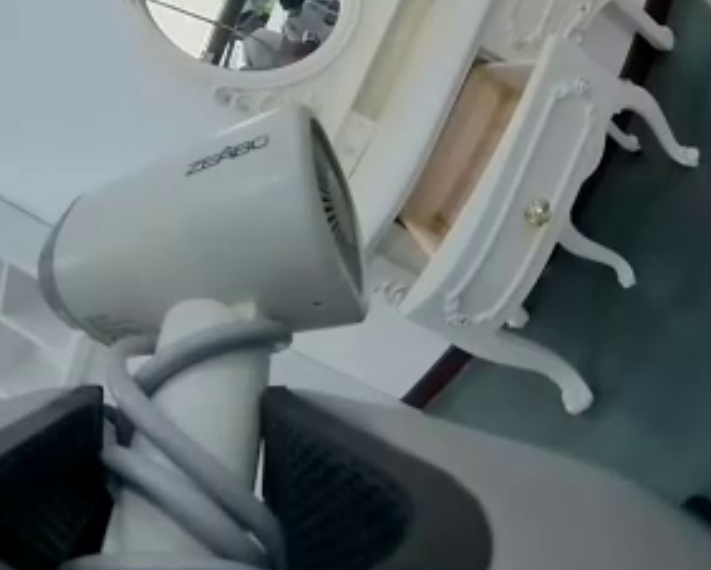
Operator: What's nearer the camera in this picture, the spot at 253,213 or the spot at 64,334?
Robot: The spot at 253,213
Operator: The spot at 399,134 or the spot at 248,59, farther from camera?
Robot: The spot at 248,59
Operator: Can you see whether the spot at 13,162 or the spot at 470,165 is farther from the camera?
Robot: The spot at 13,162
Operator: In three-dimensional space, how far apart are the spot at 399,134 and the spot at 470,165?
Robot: 6 in
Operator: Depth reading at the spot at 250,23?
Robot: 33 in
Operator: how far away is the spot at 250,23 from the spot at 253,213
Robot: 40 in
